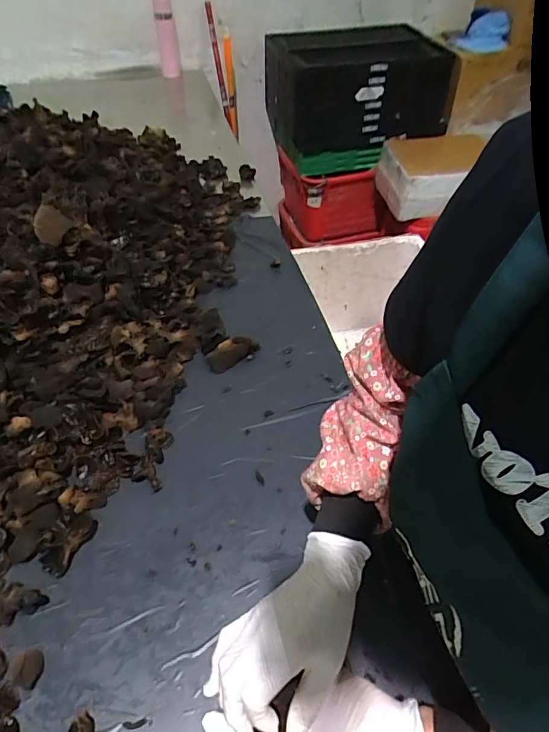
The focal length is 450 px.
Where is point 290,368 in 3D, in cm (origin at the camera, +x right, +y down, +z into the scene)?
(2.5, 0.4, 71.4)

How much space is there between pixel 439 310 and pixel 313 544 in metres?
0.243

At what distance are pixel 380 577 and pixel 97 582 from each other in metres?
0.318

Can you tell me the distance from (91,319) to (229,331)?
0.216 m

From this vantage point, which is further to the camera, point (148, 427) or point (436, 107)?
point (436, 107)

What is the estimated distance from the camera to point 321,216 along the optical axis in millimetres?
1815

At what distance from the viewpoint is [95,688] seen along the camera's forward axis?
44.2 centimetres

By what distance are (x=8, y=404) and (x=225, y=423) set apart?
29.6 cm

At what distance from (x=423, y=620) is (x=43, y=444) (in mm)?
492

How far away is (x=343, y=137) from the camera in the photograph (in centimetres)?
163.5

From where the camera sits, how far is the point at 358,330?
55.60 inches

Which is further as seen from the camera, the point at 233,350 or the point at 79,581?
the point at 233,350

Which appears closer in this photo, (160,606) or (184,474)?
(160,606)

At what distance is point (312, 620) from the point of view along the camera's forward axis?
35.7 cm

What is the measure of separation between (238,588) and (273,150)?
1860 mm

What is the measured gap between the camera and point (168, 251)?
2.680ft

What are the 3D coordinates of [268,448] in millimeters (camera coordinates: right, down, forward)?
(-8, 113, 618)

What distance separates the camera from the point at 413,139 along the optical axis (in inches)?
62.46

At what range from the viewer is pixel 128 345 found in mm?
693

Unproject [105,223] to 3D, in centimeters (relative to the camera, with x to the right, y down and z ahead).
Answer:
(-28.4, -24.0, 76.1)

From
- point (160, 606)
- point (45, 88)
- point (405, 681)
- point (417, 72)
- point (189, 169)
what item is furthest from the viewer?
point (45, 88)

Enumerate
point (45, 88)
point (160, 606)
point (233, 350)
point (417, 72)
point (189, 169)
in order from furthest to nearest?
point (45, 88) > point (417, 72) > point (189, 169) > point (233, 350) > point (160, 606)

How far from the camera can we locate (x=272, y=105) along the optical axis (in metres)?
1.703
